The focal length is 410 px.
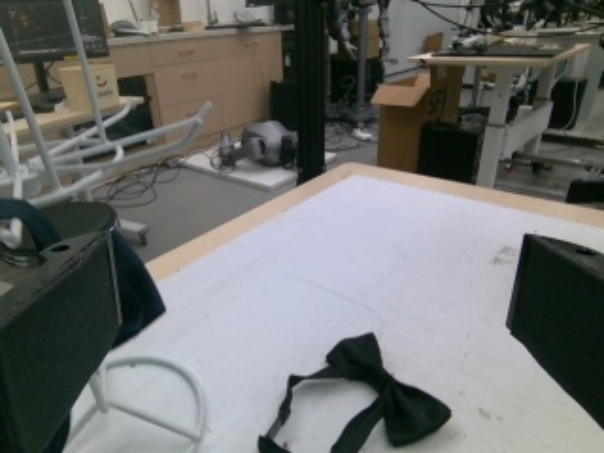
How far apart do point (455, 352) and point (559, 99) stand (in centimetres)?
328.2

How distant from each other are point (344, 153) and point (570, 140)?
1.55m

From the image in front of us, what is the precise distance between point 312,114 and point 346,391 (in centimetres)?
128.8

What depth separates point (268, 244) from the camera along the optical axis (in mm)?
530

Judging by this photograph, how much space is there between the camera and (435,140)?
2216mm

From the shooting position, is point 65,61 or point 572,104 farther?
point 572,104

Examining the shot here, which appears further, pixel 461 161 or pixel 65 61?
pixel 461 161

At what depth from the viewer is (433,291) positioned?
0.44 m

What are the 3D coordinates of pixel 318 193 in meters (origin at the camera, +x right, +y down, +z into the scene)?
(0.027, -0.058, 0.727)

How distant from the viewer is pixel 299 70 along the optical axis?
1456 millimetres

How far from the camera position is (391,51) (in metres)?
4.21

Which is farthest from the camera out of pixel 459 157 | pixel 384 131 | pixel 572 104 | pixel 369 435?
pixel 572 104

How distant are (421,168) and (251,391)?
217.3cm

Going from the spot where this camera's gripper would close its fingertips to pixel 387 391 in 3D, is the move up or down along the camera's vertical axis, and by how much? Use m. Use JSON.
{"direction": "down", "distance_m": 0.113}

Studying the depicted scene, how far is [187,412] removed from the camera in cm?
30.4

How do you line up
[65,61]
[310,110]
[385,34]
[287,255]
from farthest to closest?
[385,34] → [65,61] → [310,110] → [287,255]

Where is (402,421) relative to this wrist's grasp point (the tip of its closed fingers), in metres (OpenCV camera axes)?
(0.067, 0.129, 0.176)

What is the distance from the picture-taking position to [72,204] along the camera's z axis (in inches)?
46.98

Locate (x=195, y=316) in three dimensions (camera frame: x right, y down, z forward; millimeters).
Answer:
(-107, 90, 404)

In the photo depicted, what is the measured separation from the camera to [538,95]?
8.163 feet

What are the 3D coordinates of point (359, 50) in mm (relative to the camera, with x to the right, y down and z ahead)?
(487, -1513, 3533)

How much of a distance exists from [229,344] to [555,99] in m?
3.38

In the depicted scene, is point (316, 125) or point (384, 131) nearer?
point (316, 125)

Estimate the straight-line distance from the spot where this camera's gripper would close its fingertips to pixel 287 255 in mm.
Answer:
393

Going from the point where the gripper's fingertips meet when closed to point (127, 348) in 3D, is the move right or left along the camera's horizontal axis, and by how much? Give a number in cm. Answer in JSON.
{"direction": "left", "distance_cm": 16.2}

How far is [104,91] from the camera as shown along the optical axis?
1.42 m

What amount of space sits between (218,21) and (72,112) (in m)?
2.16
